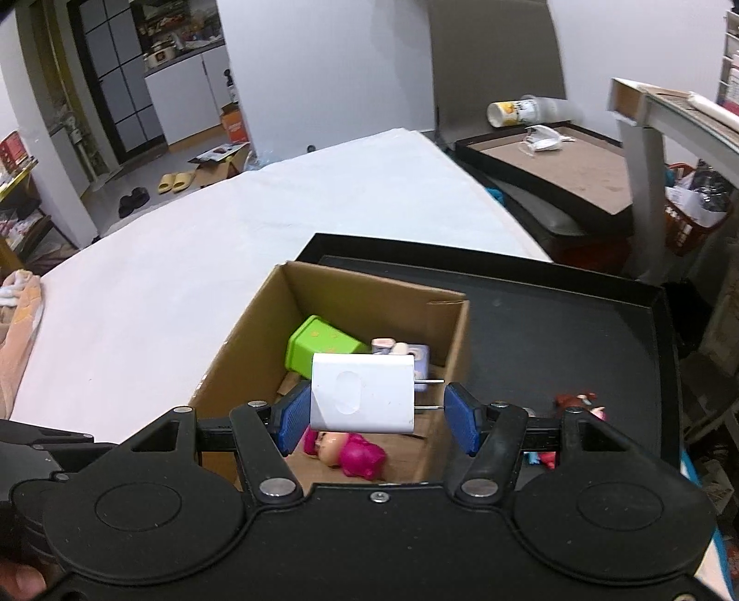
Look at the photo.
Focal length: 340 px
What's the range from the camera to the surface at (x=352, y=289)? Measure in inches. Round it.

10 in.

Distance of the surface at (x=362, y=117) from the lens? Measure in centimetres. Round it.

142 cm.

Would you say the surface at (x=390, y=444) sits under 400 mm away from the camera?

Yes.

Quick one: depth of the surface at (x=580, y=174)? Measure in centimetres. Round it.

53 cm.

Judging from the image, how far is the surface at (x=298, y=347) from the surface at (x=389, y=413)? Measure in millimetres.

148 mm.

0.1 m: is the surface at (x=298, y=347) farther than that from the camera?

Yes.

